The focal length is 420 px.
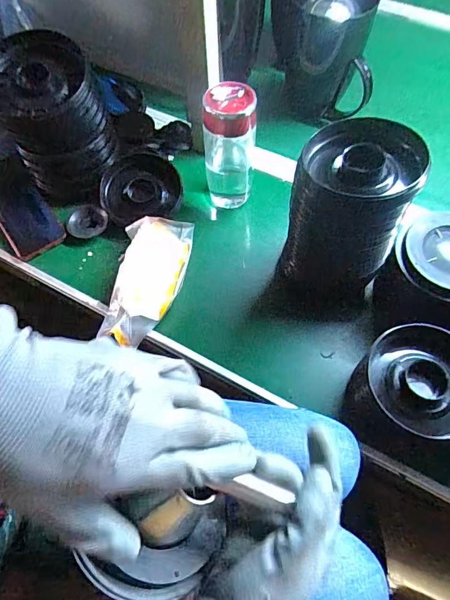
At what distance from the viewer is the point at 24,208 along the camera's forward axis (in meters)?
0.796

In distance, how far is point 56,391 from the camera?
0.205 m

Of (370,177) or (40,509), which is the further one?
(370,177)

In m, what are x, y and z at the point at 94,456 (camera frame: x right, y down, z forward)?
(-0.063, 0.075, 0.201)

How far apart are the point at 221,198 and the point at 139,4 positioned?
12.69 inches

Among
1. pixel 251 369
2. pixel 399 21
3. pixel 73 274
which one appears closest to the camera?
pixel 251 369

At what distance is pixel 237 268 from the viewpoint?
613 mm

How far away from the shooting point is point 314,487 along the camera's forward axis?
0.284 m

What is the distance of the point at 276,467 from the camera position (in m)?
0.294

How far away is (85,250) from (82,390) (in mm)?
440

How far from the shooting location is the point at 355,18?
635 millimetres

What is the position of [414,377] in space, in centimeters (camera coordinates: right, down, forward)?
(20.1, 8.3, 44.7)

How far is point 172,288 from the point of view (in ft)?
1.783

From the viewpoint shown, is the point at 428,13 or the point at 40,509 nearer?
the point at 40,509

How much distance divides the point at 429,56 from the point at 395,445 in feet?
2.803

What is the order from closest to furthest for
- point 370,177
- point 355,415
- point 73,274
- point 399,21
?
1. point 370,177
2. point 355,415
3. point 73,274
4. point 399,21

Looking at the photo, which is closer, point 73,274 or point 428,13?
point 73,274

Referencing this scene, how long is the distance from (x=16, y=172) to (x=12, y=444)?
25.58 inches

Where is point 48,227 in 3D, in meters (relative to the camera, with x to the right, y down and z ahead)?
(-0.348, -0.142, 0.828)

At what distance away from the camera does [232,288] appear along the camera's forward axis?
0.601 meters

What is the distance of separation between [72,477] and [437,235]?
476 mm

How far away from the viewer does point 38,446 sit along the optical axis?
197mm

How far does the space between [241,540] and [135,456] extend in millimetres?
156
